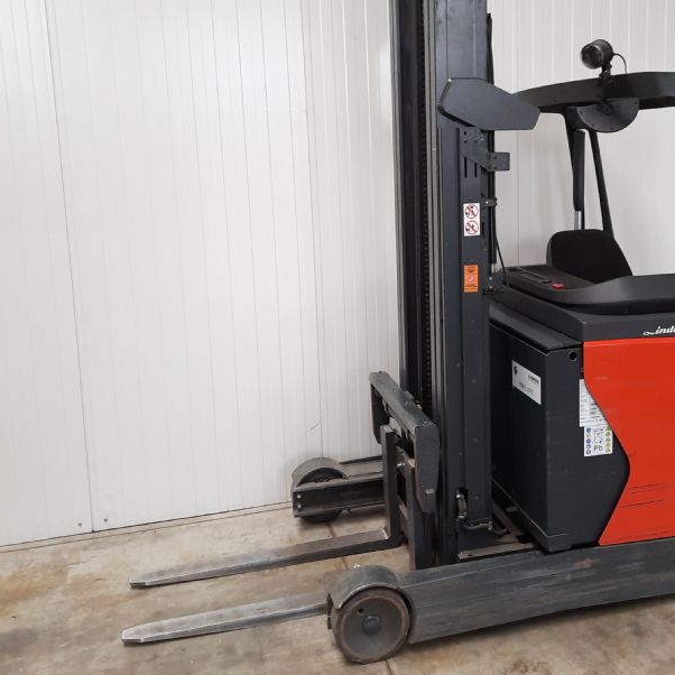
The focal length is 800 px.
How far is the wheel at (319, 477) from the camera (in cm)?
403.2
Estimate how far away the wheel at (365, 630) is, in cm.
293.6
